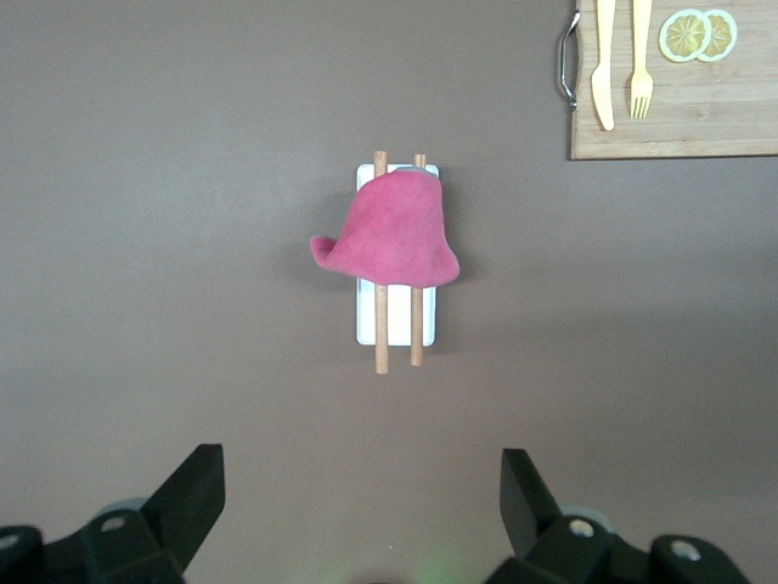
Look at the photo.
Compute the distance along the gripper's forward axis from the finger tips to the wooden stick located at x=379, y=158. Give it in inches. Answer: 13.9 inches
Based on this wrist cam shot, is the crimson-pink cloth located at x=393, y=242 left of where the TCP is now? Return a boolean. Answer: false
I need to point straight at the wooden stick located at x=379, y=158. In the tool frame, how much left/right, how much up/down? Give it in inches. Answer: left by 0.2 inches, up by 7.0 inches
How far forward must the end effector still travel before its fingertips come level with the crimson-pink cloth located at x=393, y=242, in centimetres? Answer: 34.7 centimetres
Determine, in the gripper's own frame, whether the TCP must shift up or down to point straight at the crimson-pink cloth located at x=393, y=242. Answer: up
